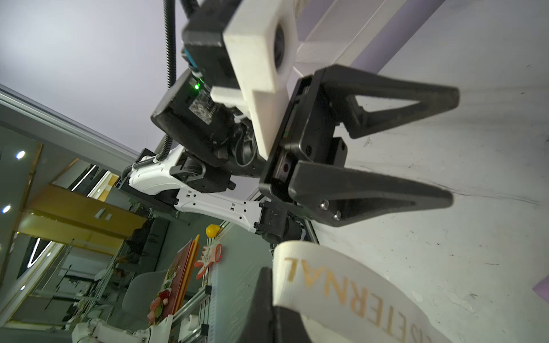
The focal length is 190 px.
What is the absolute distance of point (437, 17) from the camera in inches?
20.10

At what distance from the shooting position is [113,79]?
1.756ft

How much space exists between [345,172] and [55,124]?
829 millimetres

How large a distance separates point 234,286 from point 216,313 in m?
0.113

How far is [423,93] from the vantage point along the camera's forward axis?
0.374ft

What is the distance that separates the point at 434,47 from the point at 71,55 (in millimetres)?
923

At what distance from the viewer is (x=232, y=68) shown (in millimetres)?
88

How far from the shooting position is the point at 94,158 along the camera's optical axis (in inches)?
25.82

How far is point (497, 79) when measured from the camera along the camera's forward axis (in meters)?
0.346

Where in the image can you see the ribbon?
(342, 282)

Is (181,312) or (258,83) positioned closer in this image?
(258,83)

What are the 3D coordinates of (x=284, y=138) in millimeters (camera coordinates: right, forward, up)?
(10, 143, 19)

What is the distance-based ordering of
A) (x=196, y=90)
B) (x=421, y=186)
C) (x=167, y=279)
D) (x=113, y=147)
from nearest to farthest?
(x=421, y=186)
(x=196, y=90)
(x=113, y=147)
(x=167, y=279)

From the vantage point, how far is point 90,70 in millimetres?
518

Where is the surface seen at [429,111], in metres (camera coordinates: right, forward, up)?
(0.103, 0.125, 0.033)

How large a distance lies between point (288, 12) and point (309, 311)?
0.379ft

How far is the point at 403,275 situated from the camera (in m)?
0.324

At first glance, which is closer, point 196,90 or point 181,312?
point 196,90
